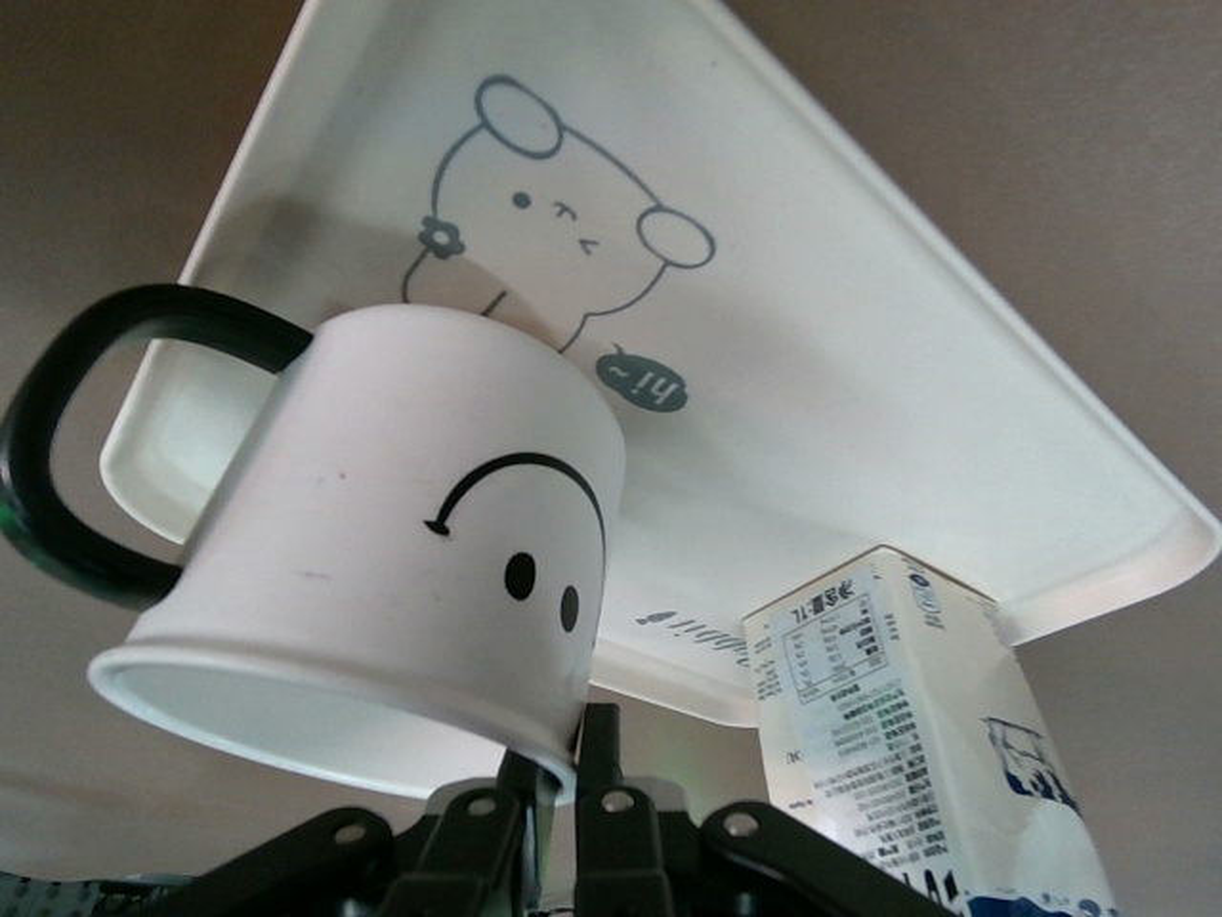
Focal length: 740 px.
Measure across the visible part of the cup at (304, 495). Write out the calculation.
True span ≈ 9.8 cm
Opposite edges: (261, 761), (333, 320)
Span in pixels = √((333 − 261)² + (761 − 320)²) = 447 px
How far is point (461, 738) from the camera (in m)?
0.171
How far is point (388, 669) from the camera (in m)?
0.107
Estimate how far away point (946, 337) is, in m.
0.184
